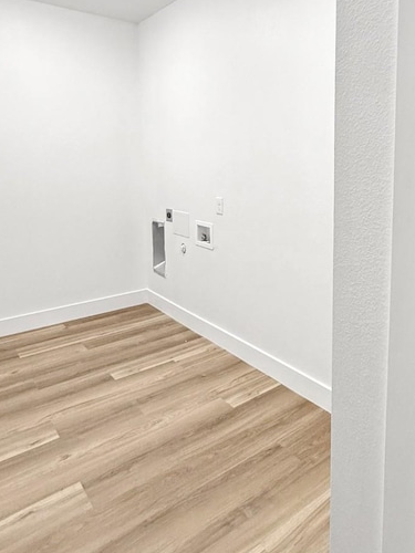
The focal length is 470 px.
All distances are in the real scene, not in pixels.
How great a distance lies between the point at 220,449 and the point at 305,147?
5.32 feet

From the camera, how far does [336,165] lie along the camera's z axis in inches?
40.2

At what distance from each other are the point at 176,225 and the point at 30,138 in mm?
1308

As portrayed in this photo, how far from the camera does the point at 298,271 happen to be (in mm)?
2673

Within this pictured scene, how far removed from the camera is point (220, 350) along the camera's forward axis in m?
3.47

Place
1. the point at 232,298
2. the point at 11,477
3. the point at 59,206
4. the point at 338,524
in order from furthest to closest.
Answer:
the point at 59,206, the point at 232,298, the point at 11,477, the point at 338,524

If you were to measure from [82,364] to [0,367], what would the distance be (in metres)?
0.55

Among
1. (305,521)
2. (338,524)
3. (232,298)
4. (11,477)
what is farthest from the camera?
(232,298)

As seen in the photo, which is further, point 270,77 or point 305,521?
point 270,77

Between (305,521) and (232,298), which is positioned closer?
(305,521)

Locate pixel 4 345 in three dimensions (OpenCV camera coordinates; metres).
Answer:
(-1.52, 0.53, 3.79)

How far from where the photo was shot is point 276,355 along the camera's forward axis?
2.95 meters

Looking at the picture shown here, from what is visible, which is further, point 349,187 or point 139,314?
point 139,314

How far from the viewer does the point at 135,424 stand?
257cm

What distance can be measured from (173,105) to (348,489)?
10.8 ft

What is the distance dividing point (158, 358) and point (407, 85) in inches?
111

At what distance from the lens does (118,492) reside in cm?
206

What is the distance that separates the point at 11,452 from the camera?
2418 millimetres

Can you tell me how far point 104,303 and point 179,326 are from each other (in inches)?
32.7

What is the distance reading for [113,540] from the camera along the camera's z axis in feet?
5.93

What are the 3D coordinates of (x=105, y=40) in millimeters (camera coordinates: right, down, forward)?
(-838, -1992, 4053)

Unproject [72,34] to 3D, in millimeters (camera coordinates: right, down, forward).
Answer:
(-1062, -1941, 3893)

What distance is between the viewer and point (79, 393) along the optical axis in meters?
2.96
